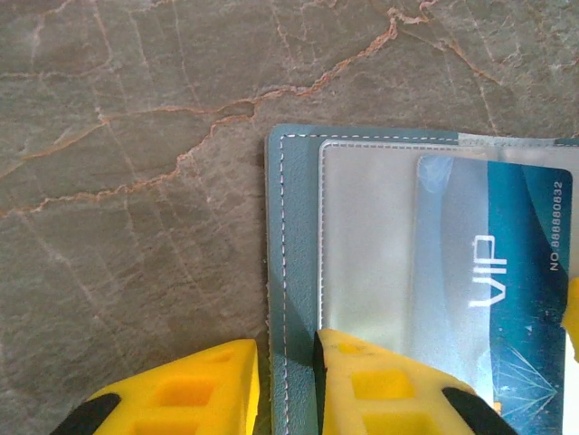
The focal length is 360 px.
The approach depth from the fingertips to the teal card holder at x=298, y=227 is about 1.6 cm.
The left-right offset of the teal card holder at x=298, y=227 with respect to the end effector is 0.2 cm right.
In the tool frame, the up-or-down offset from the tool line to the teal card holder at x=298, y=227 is 2.8 cm up.
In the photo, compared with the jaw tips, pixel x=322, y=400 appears lower.
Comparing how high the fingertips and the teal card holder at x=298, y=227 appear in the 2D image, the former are lower.
